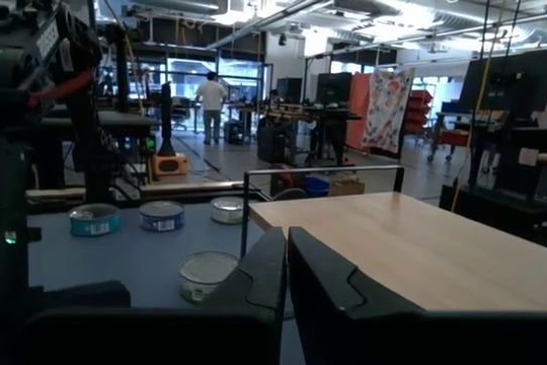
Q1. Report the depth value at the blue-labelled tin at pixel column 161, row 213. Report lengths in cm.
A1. 61.2 cm

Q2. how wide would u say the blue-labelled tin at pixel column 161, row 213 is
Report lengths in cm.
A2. 7.9 cm

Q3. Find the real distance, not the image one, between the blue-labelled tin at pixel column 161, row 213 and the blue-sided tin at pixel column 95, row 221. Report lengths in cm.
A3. 11.2 cm

